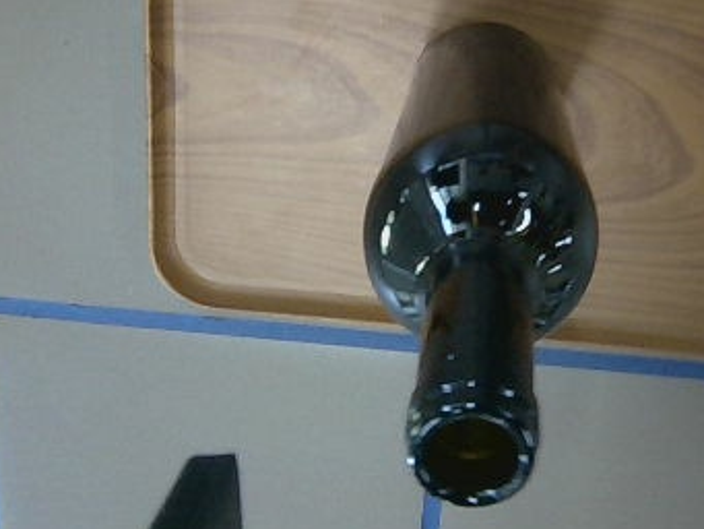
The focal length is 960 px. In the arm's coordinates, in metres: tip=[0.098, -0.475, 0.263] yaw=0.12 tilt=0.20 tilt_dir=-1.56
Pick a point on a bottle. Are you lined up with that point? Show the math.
Bottle: at (480, 222)
Spot straight below the gripper: (507, 221)
Error right in the picture ≈ -0.007 m
Error up in the picture ≈ 0.000 m
Picture right, in the arm's axes = (cos(yaw), sin(yaw)) = (cos(0.12), sin(0.12)) = (0.993, 0.120)
Picture up, in the arm's axes = (-sin(yaw), cos(yaw)) = (-0.120, 0.993)
Move = error right × picture right + error up × picture up = -0.007 × (0.993, 0.120) + 0.000 × (-0.120, 0.993) = (-0.007, -0.001) m
New position = tip + move = (0.098, -0.475) + (-0.007, -0.001) = (0.091, -0.476) m
Length of the move = √((-0.007)² + (-0.001)²) = 0.007 m
Lined up (within 0.02 m)? 0.007 < 0.02, so yes
